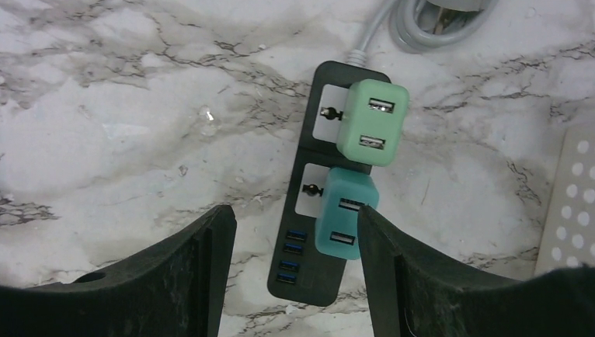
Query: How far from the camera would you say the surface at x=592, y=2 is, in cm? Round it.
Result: Around 22cm.
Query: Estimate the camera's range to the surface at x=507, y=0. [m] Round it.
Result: Around 0.22m.
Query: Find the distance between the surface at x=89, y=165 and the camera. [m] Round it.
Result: Around 0.25m.
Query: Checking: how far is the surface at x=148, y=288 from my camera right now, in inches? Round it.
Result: Around 3in.
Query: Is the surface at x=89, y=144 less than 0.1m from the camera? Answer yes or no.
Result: No.
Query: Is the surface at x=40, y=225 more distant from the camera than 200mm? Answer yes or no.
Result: Yes.
